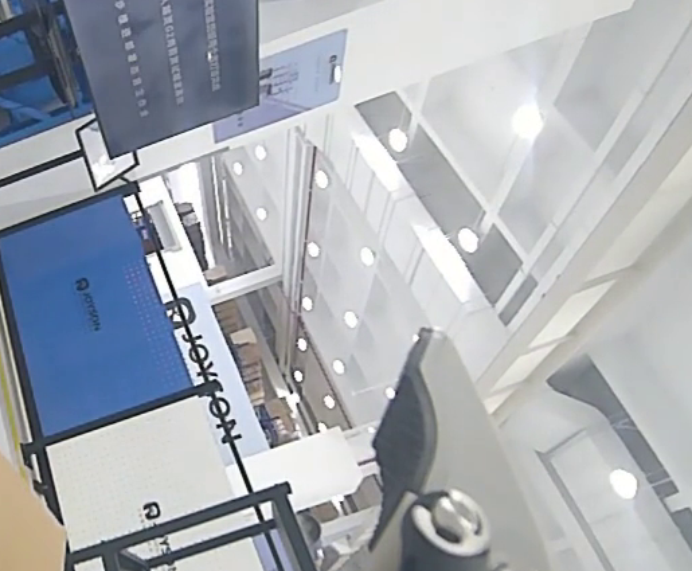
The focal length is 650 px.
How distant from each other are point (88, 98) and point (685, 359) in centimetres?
529.5

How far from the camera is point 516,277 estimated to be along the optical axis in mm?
6595

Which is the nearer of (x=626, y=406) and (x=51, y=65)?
(x=51, y=65)

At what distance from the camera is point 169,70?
9.275 ft

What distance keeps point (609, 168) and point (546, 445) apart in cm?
237.7

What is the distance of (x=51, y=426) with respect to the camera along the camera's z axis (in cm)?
329.5

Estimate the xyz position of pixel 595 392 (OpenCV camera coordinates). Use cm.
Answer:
(213.2, 96.5, 672.3)

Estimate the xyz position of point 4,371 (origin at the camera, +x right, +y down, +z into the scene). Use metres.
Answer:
(-1.869, 0.488, 3.299)

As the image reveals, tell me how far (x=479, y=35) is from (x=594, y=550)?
13.936 ft

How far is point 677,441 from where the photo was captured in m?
6.268

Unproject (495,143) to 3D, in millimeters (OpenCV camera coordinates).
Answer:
(1209, -1210, 6285)

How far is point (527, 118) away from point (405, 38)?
2184 millimetres

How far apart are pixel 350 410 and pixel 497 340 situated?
1.446m

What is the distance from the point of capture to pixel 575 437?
21.317 ft

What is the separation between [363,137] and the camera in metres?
6.205

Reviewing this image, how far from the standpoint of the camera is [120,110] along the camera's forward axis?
9.400ft

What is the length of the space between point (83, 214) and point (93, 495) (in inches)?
70.81

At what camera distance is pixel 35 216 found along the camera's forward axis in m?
3.882

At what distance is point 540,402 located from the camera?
6621mm
